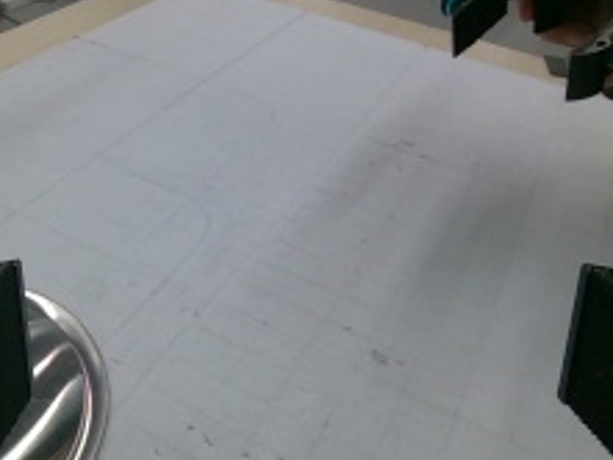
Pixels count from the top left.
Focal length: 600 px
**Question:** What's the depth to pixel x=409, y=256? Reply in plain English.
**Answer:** That's 351 mm.

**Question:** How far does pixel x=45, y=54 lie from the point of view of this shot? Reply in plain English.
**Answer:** I'd estimate 475 mm.

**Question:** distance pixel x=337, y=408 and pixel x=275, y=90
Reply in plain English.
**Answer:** That's roughly 291 mm.

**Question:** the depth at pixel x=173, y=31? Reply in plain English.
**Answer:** Roughly 541 mm.

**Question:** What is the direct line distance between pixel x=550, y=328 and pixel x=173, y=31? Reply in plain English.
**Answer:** 400 mm

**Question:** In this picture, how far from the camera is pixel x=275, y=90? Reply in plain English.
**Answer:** Pixel x=275, y=90 sits about 482 mm away.

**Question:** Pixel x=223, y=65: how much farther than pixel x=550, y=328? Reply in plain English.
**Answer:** Looks like 177 mm.

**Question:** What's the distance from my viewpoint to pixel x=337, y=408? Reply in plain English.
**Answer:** Maybe 264 mm.

